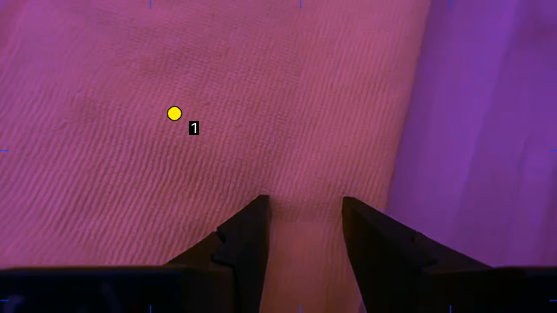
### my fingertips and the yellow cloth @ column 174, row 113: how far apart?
6.2 centimeters.

